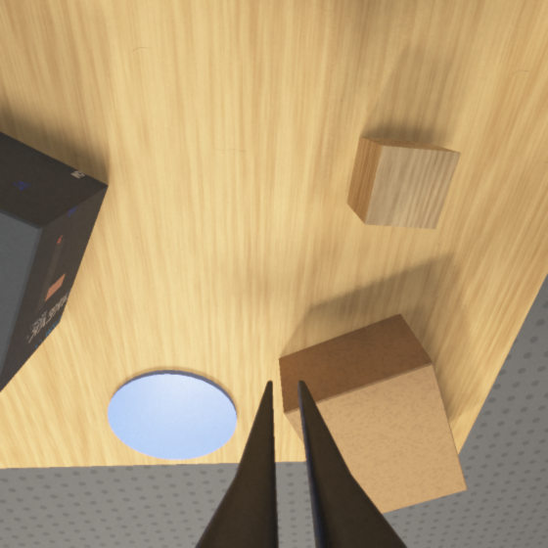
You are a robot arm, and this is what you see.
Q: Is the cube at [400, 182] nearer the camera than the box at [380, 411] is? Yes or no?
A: yes
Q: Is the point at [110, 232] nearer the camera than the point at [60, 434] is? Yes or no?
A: yes
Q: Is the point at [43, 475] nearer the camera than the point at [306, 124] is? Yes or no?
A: no
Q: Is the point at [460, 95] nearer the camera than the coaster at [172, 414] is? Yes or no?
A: yes
